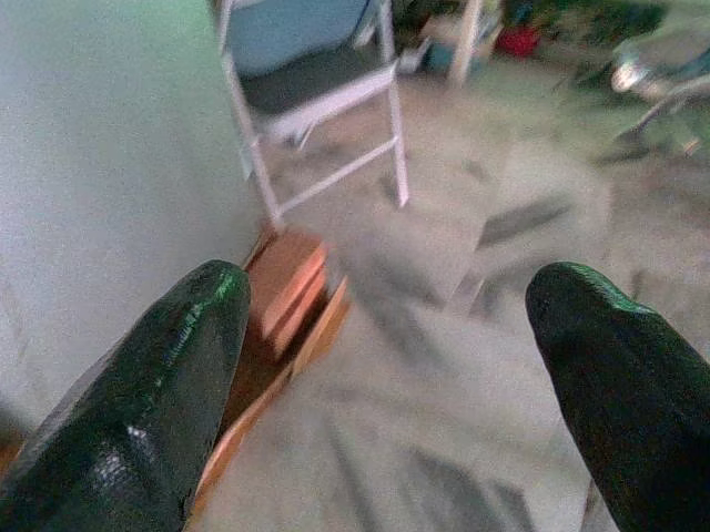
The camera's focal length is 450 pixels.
closer to camera (the spot at (38, 362) vs the spot at (445, 316)) ... The spot at (38, 362)
depth of the spot at (322, 274) ... 90.3 centimetres
the spot at (292, 70) distance to camera ... 90.0 centimetres
estimated depth of the spot at (182, 511) ... 7.0 centimetres
depth to the spot at (506, 435) ... 81.3 centimetres
distance camera to the spot at (364, 493) ... 74.4 centimetres
